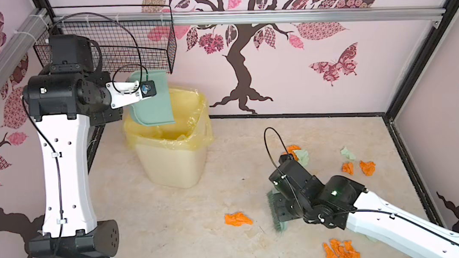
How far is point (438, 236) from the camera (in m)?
0.455
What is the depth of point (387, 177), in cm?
107.1
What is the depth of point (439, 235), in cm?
45.6
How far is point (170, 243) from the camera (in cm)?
91.2
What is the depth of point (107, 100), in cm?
62.1
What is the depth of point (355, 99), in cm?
122.9
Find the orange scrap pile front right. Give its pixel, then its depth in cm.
(336, 252), 87.7 cm
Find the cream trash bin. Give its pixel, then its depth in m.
(167, 165), 0.945 m
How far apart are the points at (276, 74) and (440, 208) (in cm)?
71.4
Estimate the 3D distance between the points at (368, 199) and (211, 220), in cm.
54.8
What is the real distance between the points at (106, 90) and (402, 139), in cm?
110.5
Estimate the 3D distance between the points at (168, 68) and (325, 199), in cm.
58.0
